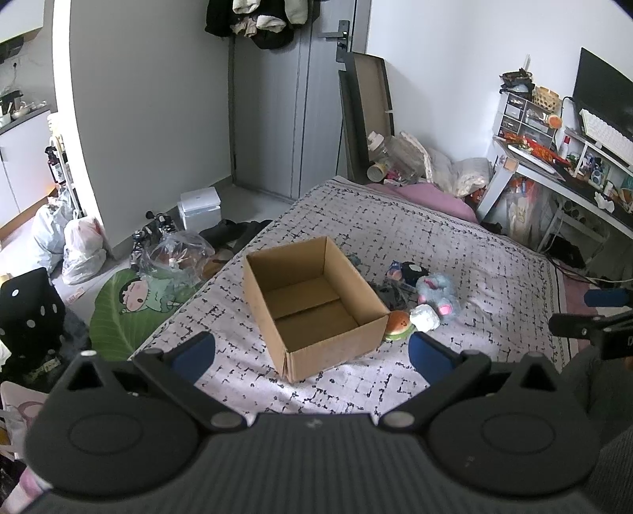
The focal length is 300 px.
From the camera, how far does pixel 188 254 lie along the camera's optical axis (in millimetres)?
1228

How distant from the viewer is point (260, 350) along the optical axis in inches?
17.73

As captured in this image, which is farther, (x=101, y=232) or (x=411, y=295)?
(x=101, y=232)

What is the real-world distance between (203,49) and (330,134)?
0.821m

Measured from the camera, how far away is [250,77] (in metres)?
1.355

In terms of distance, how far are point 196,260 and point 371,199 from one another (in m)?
0.803

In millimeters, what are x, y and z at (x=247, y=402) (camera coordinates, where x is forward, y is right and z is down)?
(385, -95, 200)

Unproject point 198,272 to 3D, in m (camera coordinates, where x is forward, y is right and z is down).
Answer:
(1.178, -0.481, 0.035)

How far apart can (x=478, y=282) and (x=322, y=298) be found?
353 millimetres

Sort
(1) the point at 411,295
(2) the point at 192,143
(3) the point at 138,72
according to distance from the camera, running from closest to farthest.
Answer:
(1) the point at 411,295
(3) the point at 138,72
(2) the point at 192,143

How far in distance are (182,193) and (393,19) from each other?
1375mm

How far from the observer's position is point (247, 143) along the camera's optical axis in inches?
63.81

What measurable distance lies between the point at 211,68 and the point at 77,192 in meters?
0.940

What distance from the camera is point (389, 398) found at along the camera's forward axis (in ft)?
1.285

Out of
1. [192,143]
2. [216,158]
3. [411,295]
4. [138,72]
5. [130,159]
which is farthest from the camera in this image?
[216,158]

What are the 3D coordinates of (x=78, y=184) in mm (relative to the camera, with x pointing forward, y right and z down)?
(1006, -1083, -368)

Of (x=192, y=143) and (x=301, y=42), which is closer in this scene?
(x=301, y=42)

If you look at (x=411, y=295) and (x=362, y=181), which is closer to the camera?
(x=411, y=295)

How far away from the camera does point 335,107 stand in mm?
1263

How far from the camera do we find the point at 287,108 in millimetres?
1373

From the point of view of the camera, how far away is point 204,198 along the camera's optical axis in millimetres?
1411

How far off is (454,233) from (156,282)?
1.120 m

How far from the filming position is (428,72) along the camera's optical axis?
95.9 centimetres
